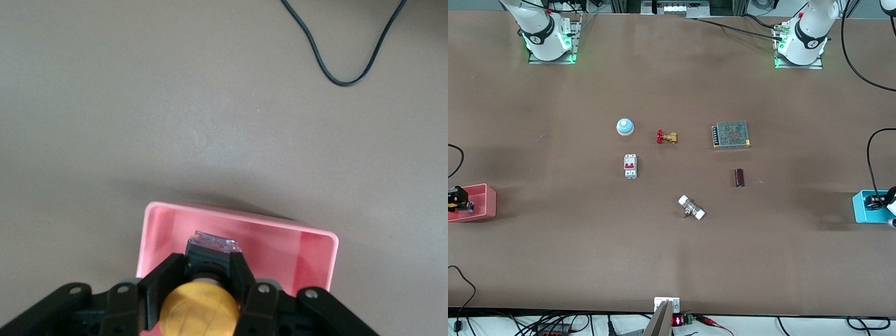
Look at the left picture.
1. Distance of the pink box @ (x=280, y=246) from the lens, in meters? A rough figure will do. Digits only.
0.26
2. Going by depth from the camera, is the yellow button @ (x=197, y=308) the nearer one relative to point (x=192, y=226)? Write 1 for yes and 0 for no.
1
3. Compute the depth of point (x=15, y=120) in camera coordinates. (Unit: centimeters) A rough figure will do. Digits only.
28
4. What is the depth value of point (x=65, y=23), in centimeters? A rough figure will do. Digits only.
27
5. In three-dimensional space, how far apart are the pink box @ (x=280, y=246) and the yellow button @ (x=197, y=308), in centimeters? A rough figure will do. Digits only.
16
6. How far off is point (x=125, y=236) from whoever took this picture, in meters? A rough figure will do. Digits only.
0.27
